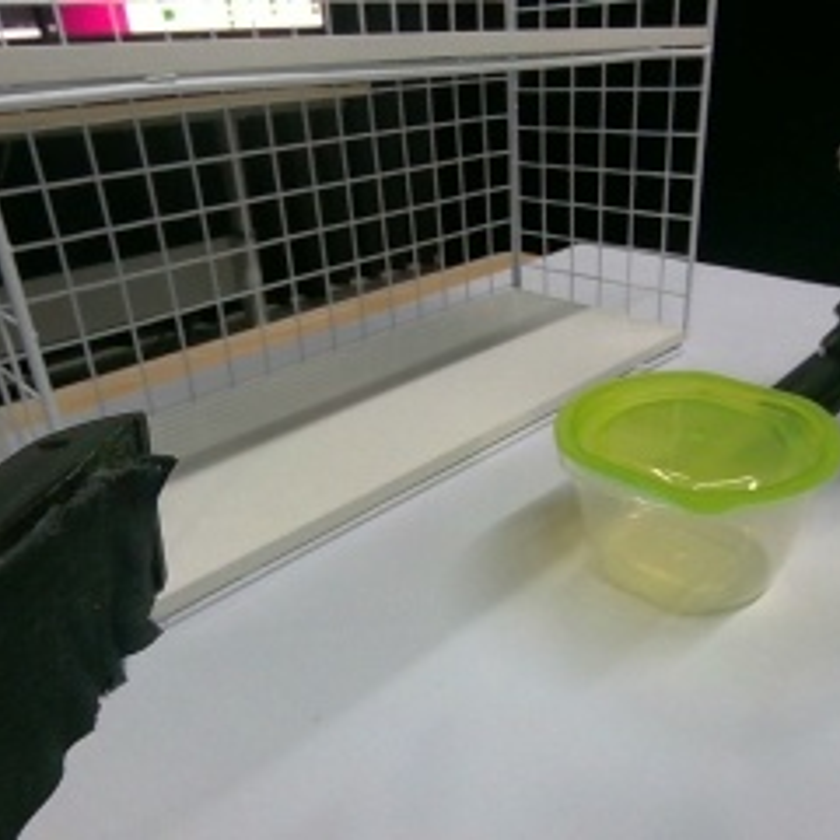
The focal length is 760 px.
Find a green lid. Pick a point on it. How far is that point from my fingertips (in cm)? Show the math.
Where the fingertips would meet: pixel (519, 471), depth ~ 11.4 cm
Green lid: pixel (719, 446), depth ~ 30.9 cm
Forward = object depth - fingertip depth = 30.9 - 11.4 = 19.5 cm
Right of the fingertips ~ 9.8 cm
Down from the fingertips ~ 0.3 cm
Straight-line distance = sqrt(forward**2 + right**2 + down**2) = sqrt(19.5**2 + 9.8**2 + 0.3**2) = 21.8 cm
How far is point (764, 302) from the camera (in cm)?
60.5
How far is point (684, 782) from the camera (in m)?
0.223
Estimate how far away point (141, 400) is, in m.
0.437
